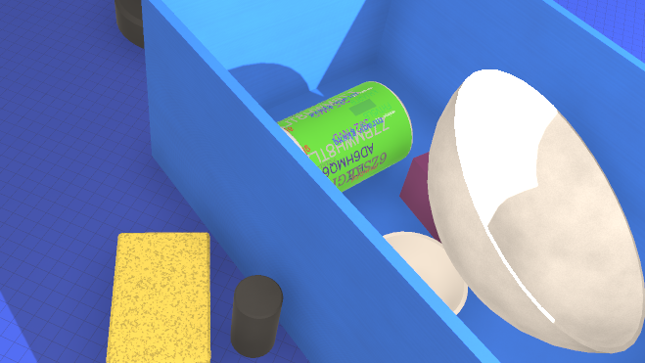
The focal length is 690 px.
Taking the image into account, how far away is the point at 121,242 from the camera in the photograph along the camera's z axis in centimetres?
49.1

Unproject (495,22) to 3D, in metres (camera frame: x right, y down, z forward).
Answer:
(0.140, -0.129, 0.556)

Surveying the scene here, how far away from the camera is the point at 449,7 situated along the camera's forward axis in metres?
0.588

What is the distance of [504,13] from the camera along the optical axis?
1.789 feet

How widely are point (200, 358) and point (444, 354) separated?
17.7cm

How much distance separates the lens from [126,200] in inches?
21.73

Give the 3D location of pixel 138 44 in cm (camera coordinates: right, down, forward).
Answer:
(-18.1, -13.5, 66.3)

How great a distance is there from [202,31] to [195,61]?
3.40 inches

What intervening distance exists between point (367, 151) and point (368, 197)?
0.058m

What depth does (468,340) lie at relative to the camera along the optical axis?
32.4 cm

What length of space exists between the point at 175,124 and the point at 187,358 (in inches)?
6.72

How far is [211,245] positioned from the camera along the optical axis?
0.537 metres

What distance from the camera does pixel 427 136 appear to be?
64.3 centimetres

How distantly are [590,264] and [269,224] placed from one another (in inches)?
9.40

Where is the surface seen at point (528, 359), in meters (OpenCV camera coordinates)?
(0.149, 0.129, 0.512)

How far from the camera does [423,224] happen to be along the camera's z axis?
0.575m

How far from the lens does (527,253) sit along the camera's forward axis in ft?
1.679
